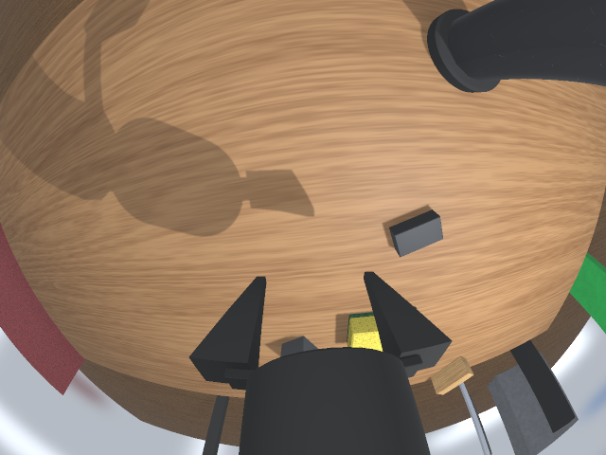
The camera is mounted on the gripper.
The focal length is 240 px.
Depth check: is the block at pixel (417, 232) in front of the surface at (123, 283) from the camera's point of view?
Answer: Yep.
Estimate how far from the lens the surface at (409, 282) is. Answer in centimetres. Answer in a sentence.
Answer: From where the picture was taken, the surface at (409, 282) is about 27.3 cm away.
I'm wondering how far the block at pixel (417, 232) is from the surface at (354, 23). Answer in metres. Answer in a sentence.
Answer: The actual distance between the surface at (354, 23) and the block at pixel (417, 232) is close to 0.213 m.
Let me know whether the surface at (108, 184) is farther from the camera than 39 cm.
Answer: Nope.
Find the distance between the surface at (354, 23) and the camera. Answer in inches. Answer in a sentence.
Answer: Seen from the camera, the surface at (354, 23) lies at a depth of 6.0 in.
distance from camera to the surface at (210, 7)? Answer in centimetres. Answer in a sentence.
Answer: The depth of the surface at (210, 7) is 14.3 cm.
